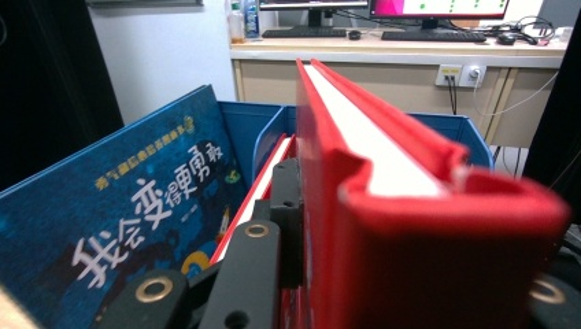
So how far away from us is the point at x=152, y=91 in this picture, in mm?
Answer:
roughly 1629 millimetres
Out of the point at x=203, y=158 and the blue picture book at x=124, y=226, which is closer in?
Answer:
the blue picture book at x=124, y=226
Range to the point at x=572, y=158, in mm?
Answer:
roughly 1004 millimetres
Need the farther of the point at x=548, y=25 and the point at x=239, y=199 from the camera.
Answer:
the point at x=548, y=25
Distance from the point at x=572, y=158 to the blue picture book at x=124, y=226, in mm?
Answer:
roughly 1341 millimetres
